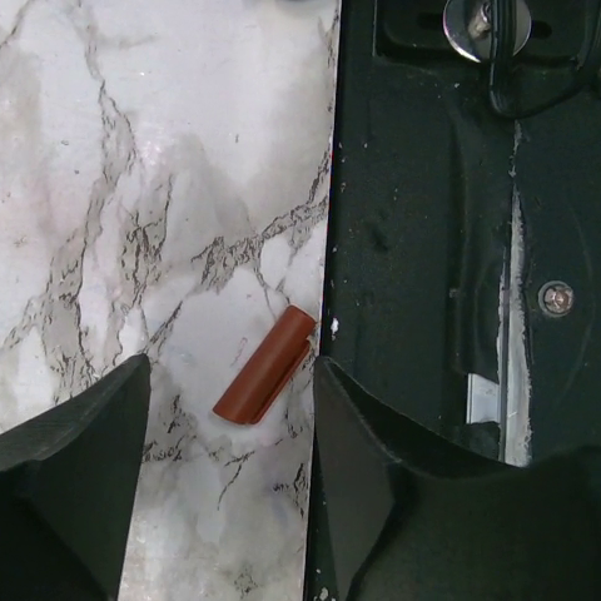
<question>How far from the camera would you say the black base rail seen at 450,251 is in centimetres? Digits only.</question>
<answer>16.6</answer>
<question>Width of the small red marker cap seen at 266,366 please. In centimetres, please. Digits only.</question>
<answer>1.5</answer>
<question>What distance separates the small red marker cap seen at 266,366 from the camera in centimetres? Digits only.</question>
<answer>15.7</answer>
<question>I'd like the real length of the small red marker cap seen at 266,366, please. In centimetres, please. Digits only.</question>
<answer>4.2</answer>
